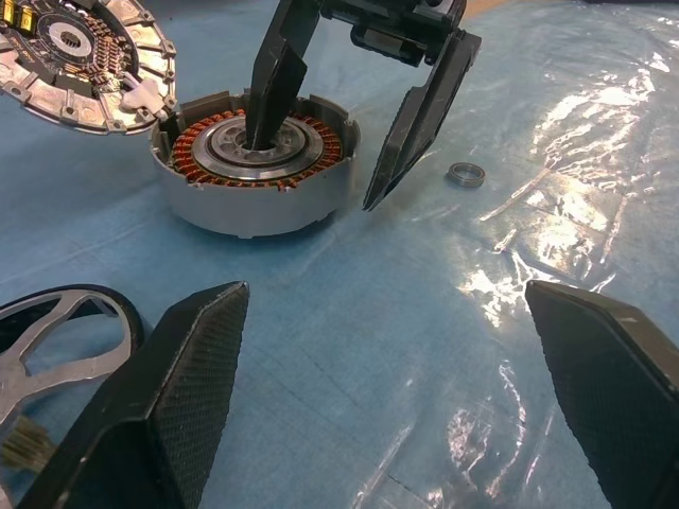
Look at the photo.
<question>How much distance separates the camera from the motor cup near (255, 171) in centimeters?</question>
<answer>17.8 cm</answer>
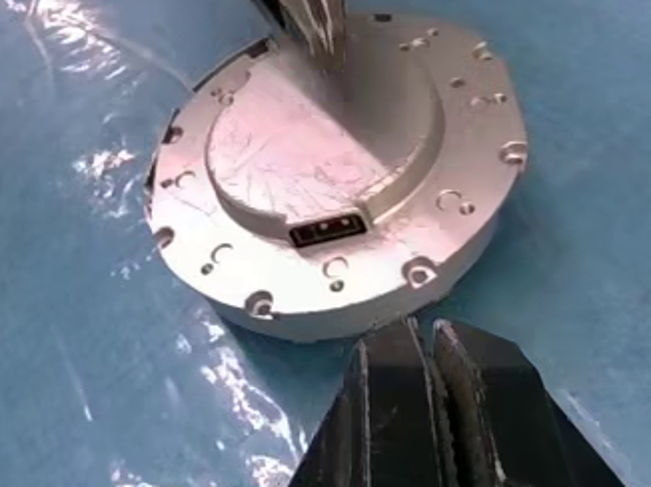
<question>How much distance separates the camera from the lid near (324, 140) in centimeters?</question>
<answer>18.7 cm</answer>
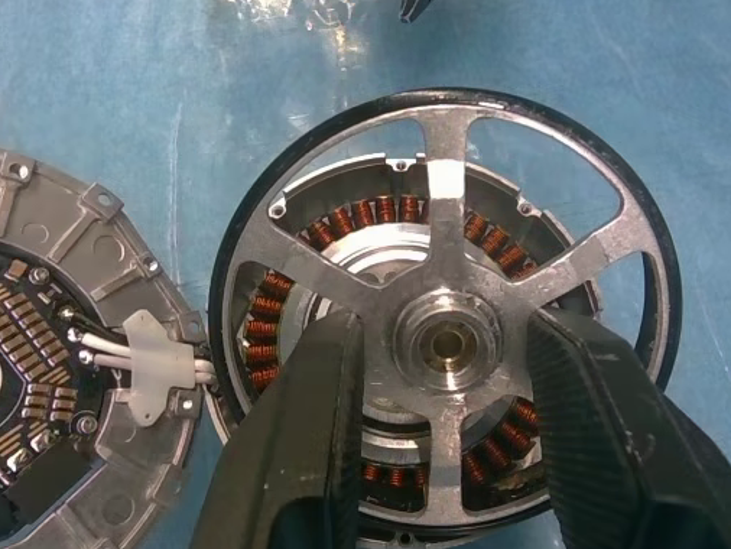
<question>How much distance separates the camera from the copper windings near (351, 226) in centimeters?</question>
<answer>16.0 cm</answer>
